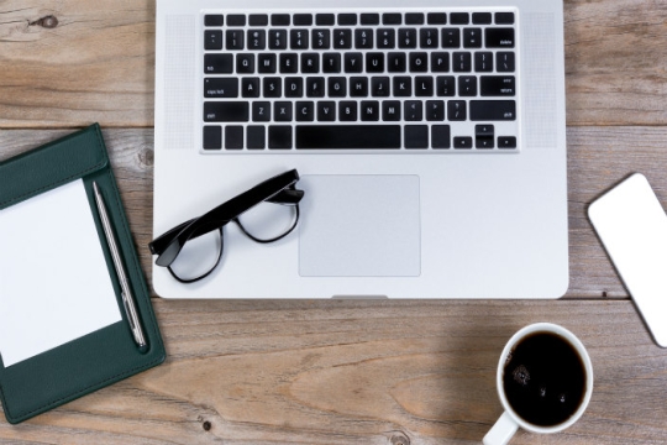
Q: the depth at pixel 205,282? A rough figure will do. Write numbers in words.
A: ninety-one centimetres
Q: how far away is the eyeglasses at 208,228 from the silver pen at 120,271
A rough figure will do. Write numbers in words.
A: ten centimetres
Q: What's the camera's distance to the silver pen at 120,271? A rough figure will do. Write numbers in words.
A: ninety-four centimetres
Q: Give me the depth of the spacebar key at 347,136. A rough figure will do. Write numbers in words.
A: ninety-two centimetres
